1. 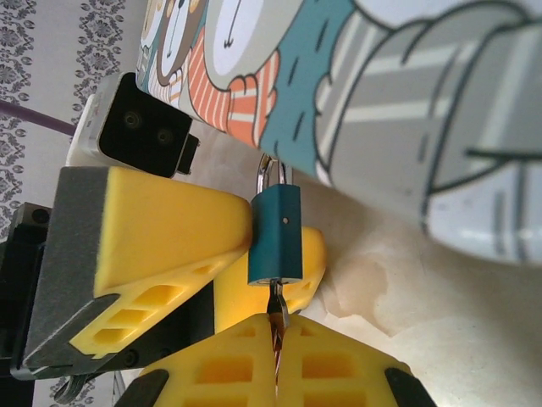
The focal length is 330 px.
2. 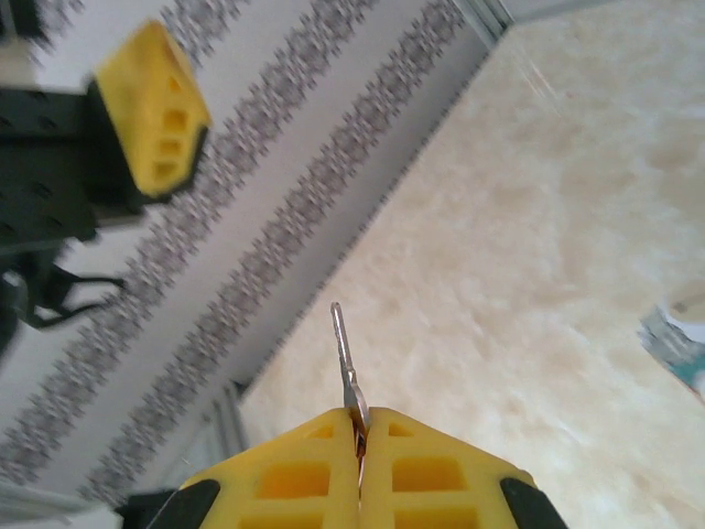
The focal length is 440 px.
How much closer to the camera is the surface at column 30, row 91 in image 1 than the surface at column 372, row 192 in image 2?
168 mm
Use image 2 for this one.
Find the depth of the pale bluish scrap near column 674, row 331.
213 mm
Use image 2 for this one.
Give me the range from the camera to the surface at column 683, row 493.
236 mm
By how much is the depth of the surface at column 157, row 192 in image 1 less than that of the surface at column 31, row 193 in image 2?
86 mm
